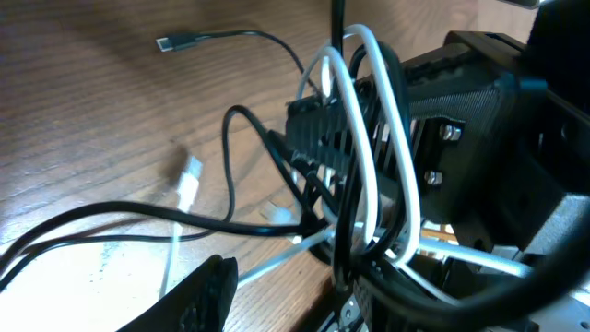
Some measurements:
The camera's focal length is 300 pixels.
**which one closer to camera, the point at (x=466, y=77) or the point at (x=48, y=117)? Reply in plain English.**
Comparing the point at (x=466, y=77) with the point at (x=48, y=117), the nearer to the camera is the point at (x=466, y=77).

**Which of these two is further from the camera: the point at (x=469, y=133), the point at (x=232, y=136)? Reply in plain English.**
Comparing the point at (x=469, y=133) with the point at (x=232, y=136), the object at greater depth is the point at (x=232, y=136).

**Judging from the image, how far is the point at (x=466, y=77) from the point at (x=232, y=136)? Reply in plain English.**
Straight-line distance, the point at (x=466, y=77) to the point at (x=232, y=136): 0.170 m.

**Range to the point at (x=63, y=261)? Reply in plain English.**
The point at (x=63, y=261) has a depth from the camera of 0.161 m.

